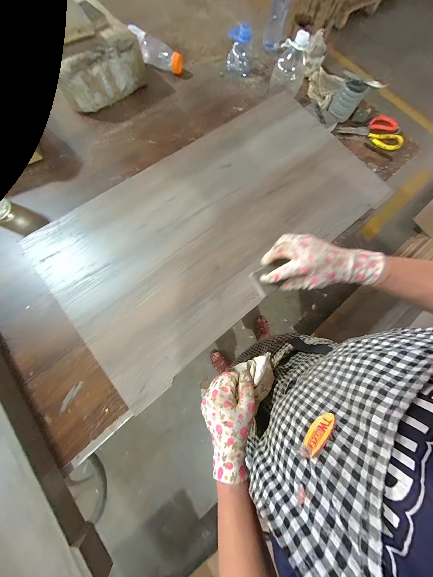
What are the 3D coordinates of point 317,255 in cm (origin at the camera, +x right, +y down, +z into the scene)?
(15.6, -5.1, 28.1)

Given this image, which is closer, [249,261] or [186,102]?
[249,261]

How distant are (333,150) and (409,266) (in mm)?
327

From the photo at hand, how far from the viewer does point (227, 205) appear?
1.288ft

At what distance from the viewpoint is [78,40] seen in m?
0.404

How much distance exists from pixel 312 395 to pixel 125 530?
1.423 m

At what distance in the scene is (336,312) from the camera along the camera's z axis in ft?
3.621

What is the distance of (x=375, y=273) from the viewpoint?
0.276 meters

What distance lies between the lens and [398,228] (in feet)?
4.263

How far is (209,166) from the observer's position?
40.2 cm

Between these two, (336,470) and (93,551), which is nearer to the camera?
(336,470)

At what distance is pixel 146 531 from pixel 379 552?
5.036ft

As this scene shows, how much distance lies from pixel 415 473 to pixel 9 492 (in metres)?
0.534

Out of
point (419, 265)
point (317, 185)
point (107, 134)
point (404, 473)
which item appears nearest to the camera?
point (404, 473)

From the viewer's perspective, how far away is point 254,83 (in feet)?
1.872

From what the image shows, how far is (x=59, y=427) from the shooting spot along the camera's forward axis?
0.343m

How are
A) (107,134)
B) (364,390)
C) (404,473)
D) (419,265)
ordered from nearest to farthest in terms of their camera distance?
(404,473) → (364,390) → (419,265) → (107,134)

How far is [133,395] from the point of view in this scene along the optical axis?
295 millimetres

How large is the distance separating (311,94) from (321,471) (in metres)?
0.888

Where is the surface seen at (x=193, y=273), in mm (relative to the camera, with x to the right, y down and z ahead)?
(-44, -28, 350)

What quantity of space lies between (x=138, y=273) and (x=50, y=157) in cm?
41.8

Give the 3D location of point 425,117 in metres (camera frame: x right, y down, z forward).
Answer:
(1.727, -1.413, 1.503)
